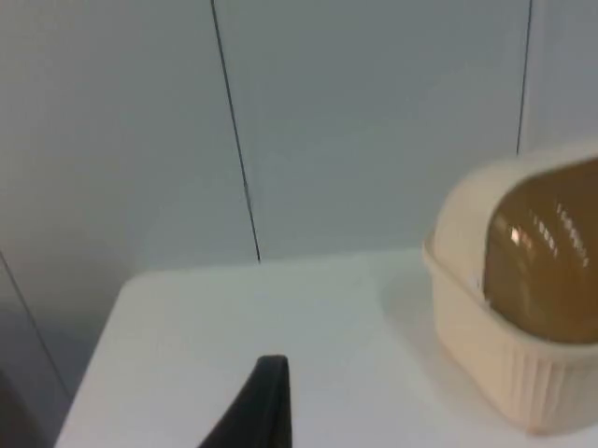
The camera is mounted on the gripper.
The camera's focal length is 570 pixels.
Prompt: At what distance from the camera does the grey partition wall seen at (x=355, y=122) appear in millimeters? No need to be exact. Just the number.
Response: 799

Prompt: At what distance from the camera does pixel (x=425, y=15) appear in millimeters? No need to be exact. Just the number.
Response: 725

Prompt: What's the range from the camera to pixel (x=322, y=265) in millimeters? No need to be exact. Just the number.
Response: 884

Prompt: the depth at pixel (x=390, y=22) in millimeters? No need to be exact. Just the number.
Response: 729

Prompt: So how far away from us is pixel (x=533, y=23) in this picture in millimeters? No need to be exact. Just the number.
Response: 736

